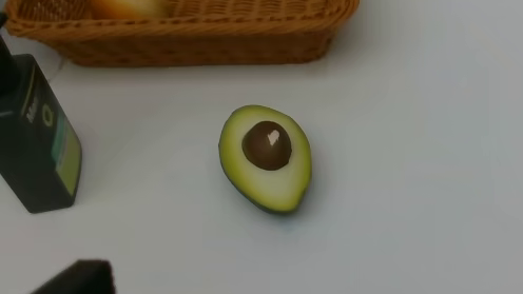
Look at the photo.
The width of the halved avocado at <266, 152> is 72 mm.
